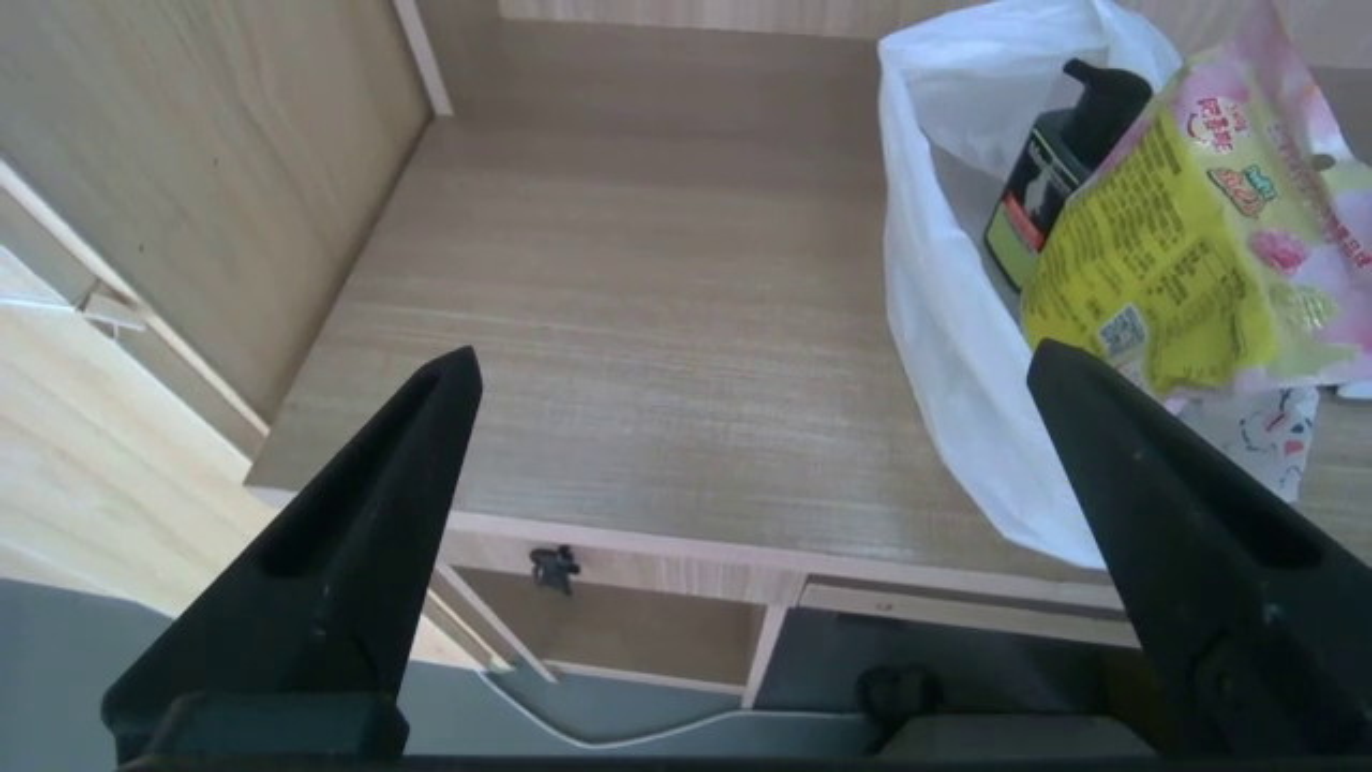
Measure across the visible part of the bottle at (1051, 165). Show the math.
Physical size ≈ 12.7 cm
Opposite edges: (993, 254), (1115, 69)
Size in the image = √((1115 − 993)² + (254 − 69)²) = 222 px
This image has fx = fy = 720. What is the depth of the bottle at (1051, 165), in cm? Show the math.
Depth = focal length × physical size / size in the image = 720 × 12.7 / 222 = 41.2 cm
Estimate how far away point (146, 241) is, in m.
0.330
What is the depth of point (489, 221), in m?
0.490
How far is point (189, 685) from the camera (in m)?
0.069
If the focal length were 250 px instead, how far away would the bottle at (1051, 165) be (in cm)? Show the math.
Depth = focal length × physical size / size in the image = 250 × 12.7 / 222 = 14.3 cm
